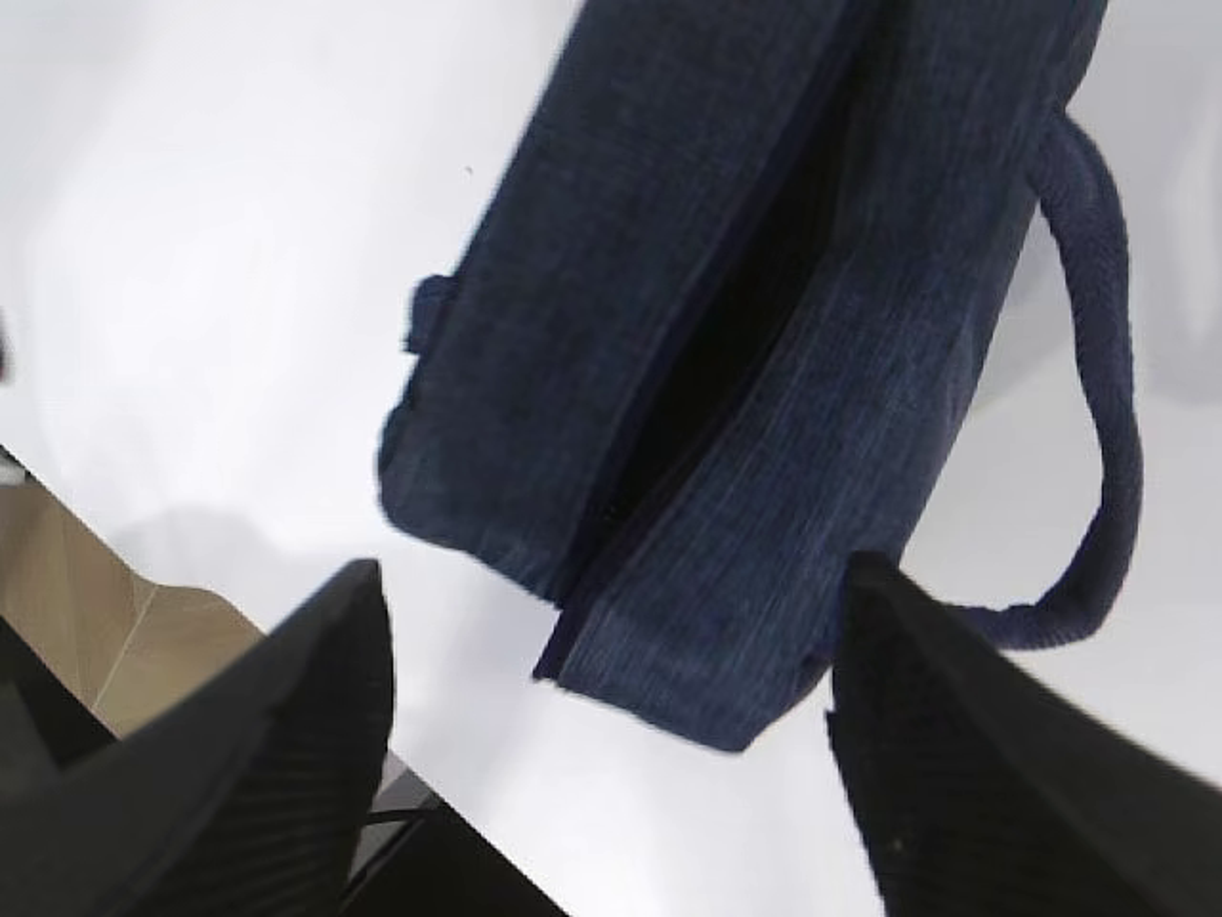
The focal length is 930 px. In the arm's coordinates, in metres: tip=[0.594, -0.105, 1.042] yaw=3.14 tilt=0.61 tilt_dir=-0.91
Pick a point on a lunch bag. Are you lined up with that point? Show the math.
Lunch bag: at (764, 304)
Going straight down, the gripper lands at: (757, 558)
Offset right in the image ≈ 0.003 m
Offset up in the image ≈ 0.053 m
Image right, in the arm's axes = (cos(yaw), sin(yaw)) = (cos(3.14), sin(3.14)) = (-1.000, 0.002)
Image up, in the arm's axes = (-sin(yaw), cos(yaw)) = (-0.002, -1.000)
Move = offset right × image right + offset up × image up = 0.003 × (-1.000, 0.002) + 0.053 × (-0.002, -1.000) = (-0.003, -0.053) m
New position = tip + move = (0.594, -0.105) + (-0.003, -0.053) = (0.591, -0.158) m
Length of the move = √((-0.003)² + (-0.053)²) = 0.053 m
Lined up (within 0.02 m)? 0.053 ≥ 0.02, so no
